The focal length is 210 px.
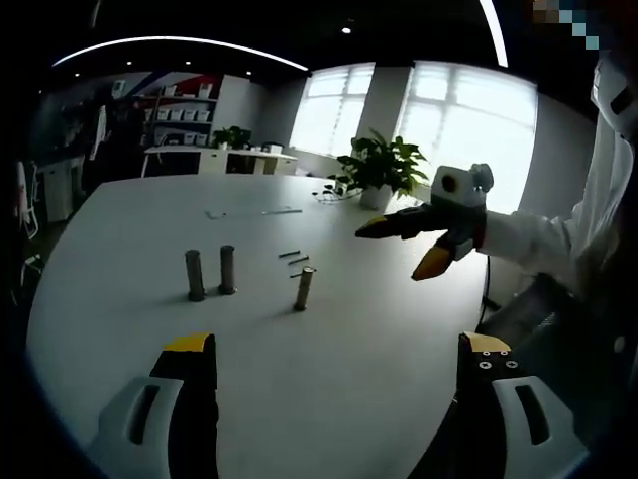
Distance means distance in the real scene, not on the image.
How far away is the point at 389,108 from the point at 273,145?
2182mm

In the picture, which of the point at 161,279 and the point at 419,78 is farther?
the point at 419,78

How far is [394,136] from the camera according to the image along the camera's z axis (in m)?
2.499

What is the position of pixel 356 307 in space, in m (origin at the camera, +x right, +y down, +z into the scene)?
(0.056, 0.102, 0.305)

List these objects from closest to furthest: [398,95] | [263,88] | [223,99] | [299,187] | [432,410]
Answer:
[432,410] < [299,187] < [398,95] < [223,99] < [263,88]

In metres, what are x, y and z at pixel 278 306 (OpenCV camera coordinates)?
(-0.055, 0.089, 0.273)

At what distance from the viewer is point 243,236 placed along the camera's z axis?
17.05 inches

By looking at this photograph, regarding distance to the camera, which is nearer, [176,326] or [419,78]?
[176,326]

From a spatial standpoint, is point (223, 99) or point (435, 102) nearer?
point (435, 102)

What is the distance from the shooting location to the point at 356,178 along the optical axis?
0.878 meters

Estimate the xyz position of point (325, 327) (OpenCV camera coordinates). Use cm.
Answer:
(0.7, 11.2, 25.5)

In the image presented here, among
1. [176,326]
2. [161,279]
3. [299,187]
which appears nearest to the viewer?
[176,326]

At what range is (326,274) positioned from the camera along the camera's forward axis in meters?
0.374

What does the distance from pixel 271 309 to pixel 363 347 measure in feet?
0.418

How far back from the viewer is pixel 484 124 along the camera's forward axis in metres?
1.651

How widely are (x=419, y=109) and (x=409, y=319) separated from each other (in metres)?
2.894

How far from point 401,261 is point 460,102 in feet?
8.655

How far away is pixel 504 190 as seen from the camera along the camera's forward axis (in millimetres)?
1641

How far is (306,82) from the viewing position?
3.676 m

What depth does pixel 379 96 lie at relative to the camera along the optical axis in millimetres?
2512

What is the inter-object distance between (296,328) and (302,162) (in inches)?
159.26

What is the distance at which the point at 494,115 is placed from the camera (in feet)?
4.994

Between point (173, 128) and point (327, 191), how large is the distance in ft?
15.954
